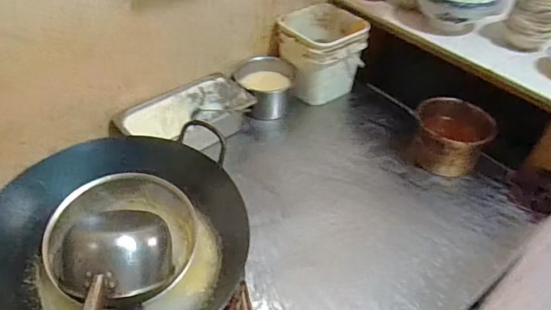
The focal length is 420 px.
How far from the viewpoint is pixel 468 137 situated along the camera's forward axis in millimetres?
1026

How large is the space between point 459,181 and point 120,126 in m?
0.83

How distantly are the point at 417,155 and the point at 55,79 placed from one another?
858 mm

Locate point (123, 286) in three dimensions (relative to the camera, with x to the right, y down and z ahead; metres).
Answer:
(-0.214, 0.185, 0.579)

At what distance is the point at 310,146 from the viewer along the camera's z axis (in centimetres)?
110.4

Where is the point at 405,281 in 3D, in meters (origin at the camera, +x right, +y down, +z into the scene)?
(0.251, 0.244, 0.819)

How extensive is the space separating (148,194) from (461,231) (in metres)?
0.66

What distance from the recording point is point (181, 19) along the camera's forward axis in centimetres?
99.9

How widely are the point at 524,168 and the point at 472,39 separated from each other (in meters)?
0.35

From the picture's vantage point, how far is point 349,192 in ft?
3.24

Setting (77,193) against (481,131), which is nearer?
(77,193)

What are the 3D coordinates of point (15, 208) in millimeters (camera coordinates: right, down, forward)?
(-407, 83, 642)

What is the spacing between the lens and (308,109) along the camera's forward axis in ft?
3.96

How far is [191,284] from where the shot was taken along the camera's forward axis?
638 millimetres

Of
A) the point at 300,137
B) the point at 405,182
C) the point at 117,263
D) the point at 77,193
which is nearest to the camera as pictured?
the point at 117,263

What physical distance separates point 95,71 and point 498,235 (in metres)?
0.97

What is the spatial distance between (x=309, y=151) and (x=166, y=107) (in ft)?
1.27

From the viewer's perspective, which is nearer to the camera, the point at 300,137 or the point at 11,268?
the point at 11,268

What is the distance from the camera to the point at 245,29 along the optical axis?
1148mm

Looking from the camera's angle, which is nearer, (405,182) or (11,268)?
(11,268)

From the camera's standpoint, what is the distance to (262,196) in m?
0.97

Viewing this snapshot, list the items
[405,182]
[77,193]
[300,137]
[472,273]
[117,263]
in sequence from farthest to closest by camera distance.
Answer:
[300,137]
[405,182]
[472,273]
[77,193]
[117,263]

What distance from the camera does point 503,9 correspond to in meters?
1.05
